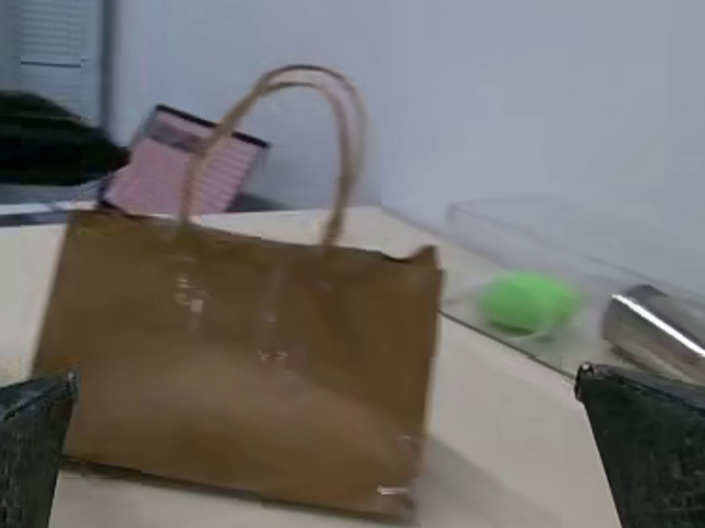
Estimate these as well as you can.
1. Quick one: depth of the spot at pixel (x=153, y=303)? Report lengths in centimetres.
36 centimetres from the camera.
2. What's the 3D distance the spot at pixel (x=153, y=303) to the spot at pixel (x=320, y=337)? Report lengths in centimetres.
Close to 9 centimetres.
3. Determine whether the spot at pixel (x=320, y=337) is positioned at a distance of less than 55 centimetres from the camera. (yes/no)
yes
